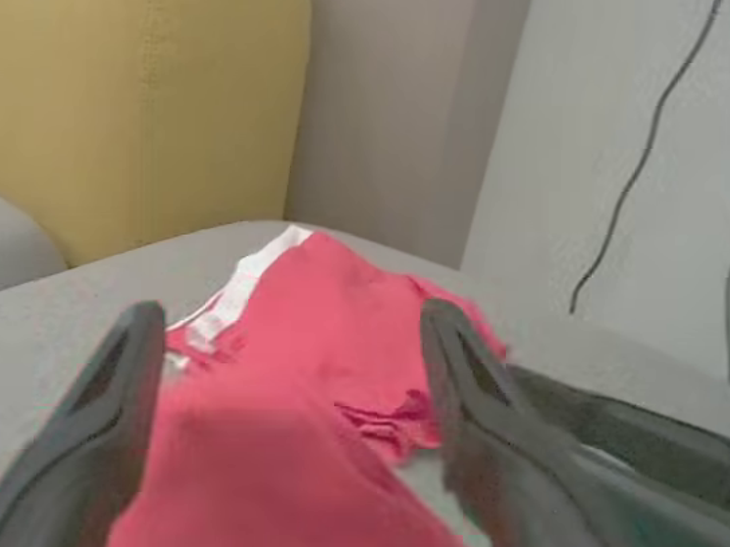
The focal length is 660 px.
The spot at <615, 294> or the spot at <726, 52>: which one is nearer the camera? the spot at <726, 52>
Please tell me whether the spot at <156, 145> or the spot at <322, 207> is farther from the camera. the spot at <322, 207>
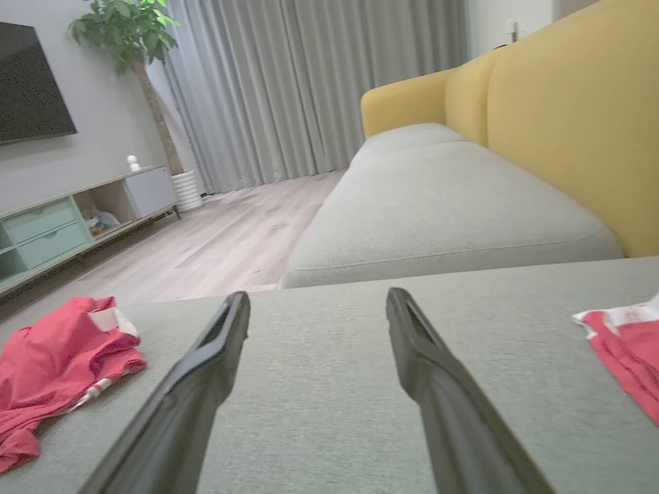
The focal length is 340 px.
The spot at <591, 453> or the spot at <145, 100>: which one is nearer the camera? the spot at <591, 453>
Please tell me whether the spot at <576, 412> or the spot at <436, 76> is farther from the camera. the spot at <436, 76>
